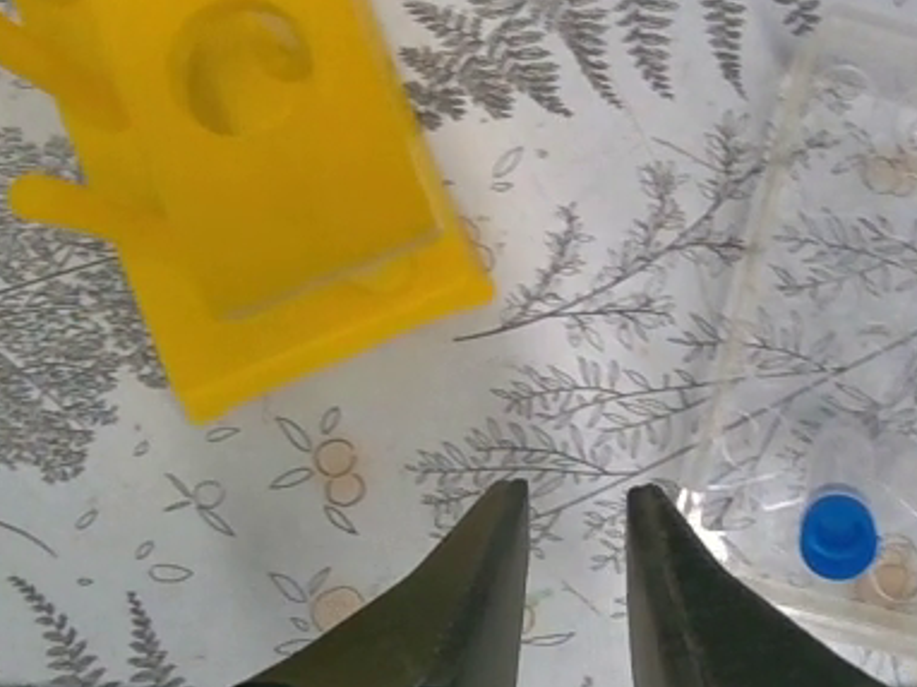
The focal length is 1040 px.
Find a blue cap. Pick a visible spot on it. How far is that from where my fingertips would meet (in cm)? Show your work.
Where the fingertips would meet: pixel (578, 504), depth ~ 14.9 cm
Blue cap: pixel (838, 529), depth ~ 17.1 cm
Forward = object depth - fingertip depth = 17.1 - 14.9 = 2.2 cm
Right of the fingertips ~ 4.3 cm
Down from the fingertips ~ 0.7 cm
Total distance = sqrt(forward**2 + right**2 + down**2) = sqrt(2.2**2 + 4.3**2 + 0.7**2) = 4.9 cm
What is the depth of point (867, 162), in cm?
25.6
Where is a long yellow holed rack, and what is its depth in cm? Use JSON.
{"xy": [260, 193], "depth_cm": 15.8}
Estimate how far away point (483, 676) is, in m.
0.10
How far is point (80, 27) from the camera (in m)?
0.23
